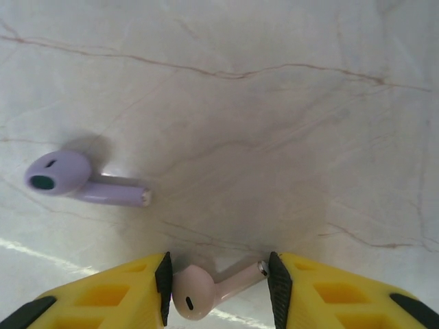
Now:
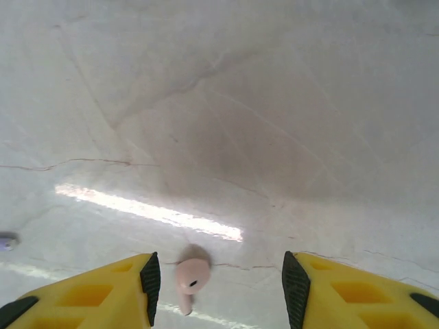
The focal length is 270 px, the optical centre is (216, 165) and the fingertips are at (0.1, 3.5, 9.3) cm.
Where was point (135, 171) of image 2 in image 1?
[387, 95]
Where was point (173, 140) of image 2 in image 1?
out of view
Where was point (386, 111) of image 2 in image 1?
out of view
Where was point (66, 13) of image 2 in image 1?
out of view
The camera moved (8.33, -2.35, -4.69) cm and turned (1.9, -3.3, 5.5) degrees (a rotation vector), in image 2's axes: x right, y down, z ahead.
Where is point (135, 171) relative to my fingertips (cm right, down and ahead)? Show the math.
In image 1: (387, 95)
Lens distortion: small
Corrected for the turn = (387, 95) rotated by (-1.9, 3.3, -5.5) degrees = (400, 85)
Disparity in x = 400 - 135 = 265 px
Pixels from centre = 400 - 216 = 184 px
Depth = (focal length * move right - pixels from centre * move ahead) / disparity = (270 * 8.33 - 184 * (-4.69)) / 265 = (2249.1 - (-862.96)) / 265 = 3112.06 / 265 = 11.7 cm
Right of the camera = (x - centre x) * depth / focal length = (135 - 216) * 11.7 / 270 = -3.5 cm
Down from the camera = (y - centre y) * depth / focal length = (171 - 165) * 11.7 / 270 = 0.3 cm
Offset = (right, down, depth) - fingertips = (-3.5, 0.3, 11.7) - (0.1, 3.5, 9.3) = (-3.6, -3.2, 2.4) cm
Between the fingers? no
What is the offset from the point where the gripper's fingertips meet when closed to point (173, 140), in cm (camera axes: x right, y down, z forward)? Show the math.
In image 1: out of view, so can't triangulate
Depth ≈ 11.2 cm
Right of the camera = (x - centre x) * depth / focal length = (173 - 216) * 11.2 / 270 = -1.8 cm
Down from the camera = (y - centre y) * depth / focal length = (140 - 165) * 11.2 / 270 = -1.0 cm
Offset = (right, down, depth) - fingertips = (-1.8, -1.0, 11.2) - (0.1, 3.5, 9.3) = (-1.9, -4.5, 1.9) cm
Between the fingers? no
